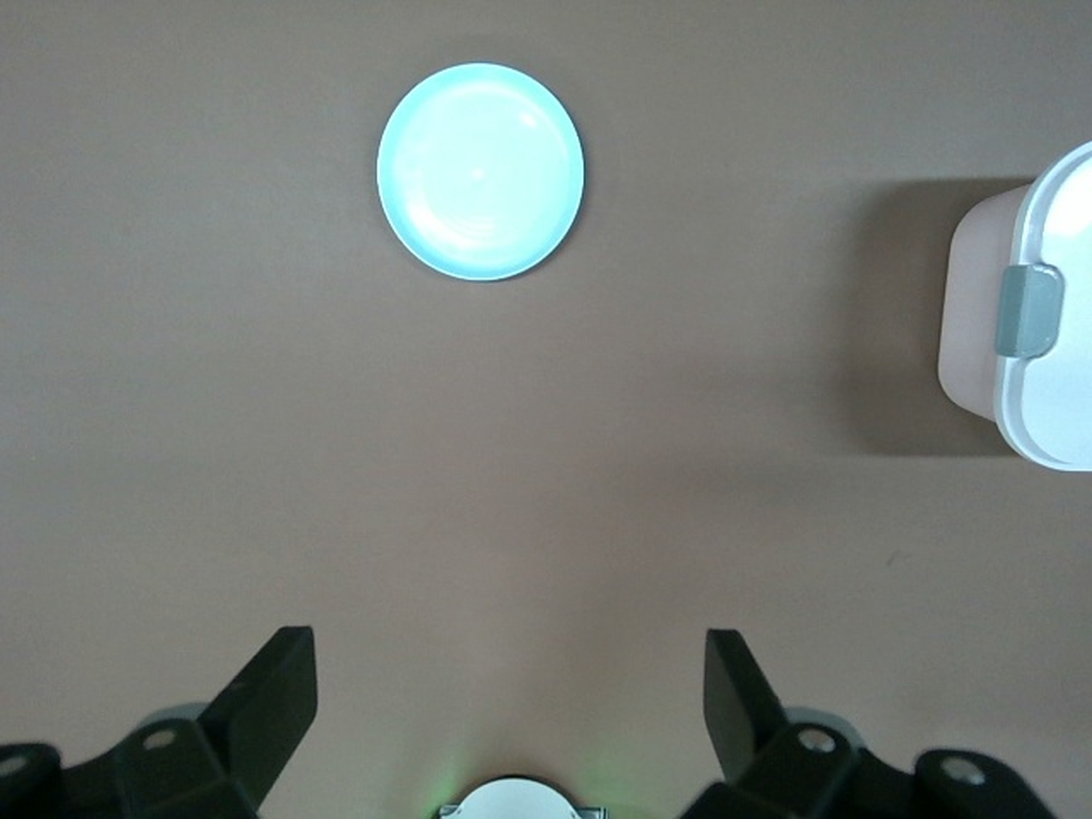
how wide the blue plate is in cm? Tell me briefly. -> Just about 18.5 centimetres.
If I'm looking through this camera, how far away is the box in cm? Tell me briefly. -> That's 46.4 centimetres.
